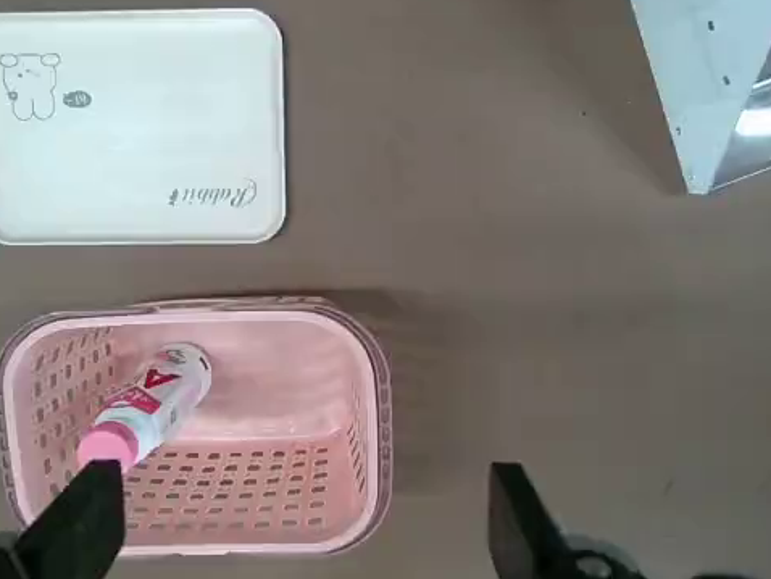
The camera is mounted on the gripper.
Left or right: which way must the jaws travel to line up with the pink basket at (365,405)?
right
Q: lateral offset of the bottle from the end effector's fingertips. Measure in cm. Leave out the unit. Positive means right.
-15.2
Find the distance between the bottle and the camera. Measure in cm. Leave out the unit.
48.4
Along the direction of approach, how far does the pink basket lie ahead of the tips? Measure in cm. Leave out the unit.
31.3
